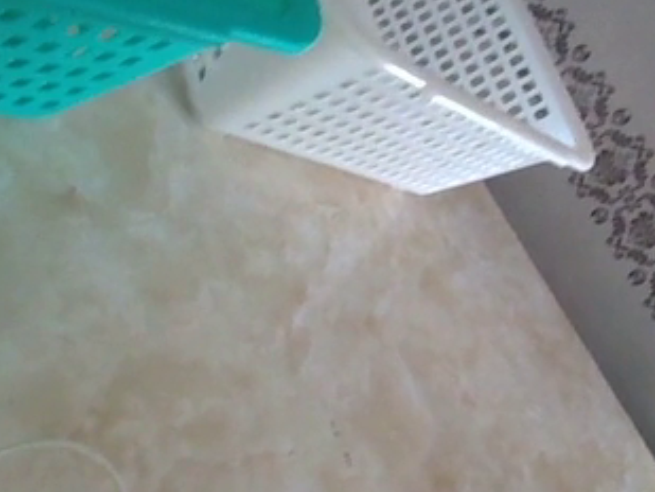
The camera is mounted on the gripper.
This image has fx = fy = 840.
Of the point at [626, 107] and the point at [41, 463], the more distant from the viewpoint is the point at [626, 107].
Of the point at [363, 350] and the point at [117, 297], the more distant from the viewpoint is the point at [363, 350].
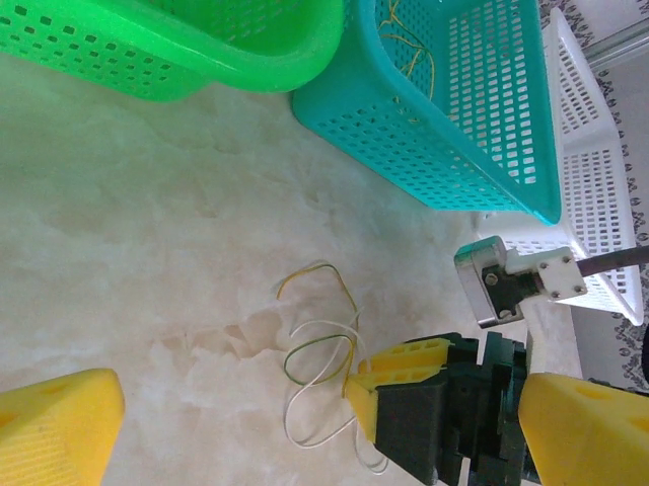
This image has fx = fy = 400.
Of the point at [379, 424] and the point at [328, 39], the more distant from the viewpoint is the point at [379, 424].
Of the point at [173, 265] and the point at [548, 65], the more distant from the viewpoint is the point at [548, 65].
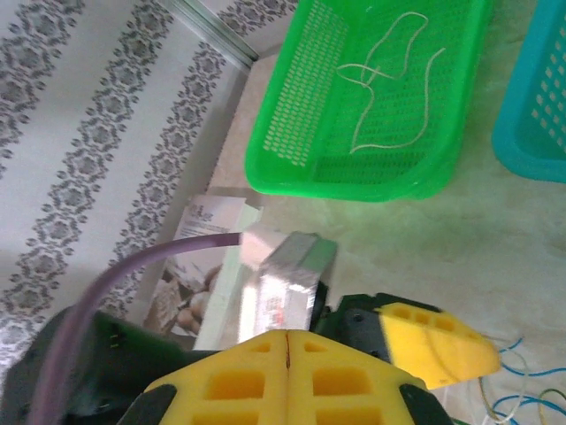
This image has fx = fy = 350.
Of the point at [436, 34] and the point at [540, 248], the more distant from the viewpoint is the point at [436, 34].
Of the point at [244, 30] and the point at [227, 315], the more distant from the viewpoint is the point at [244, 30].
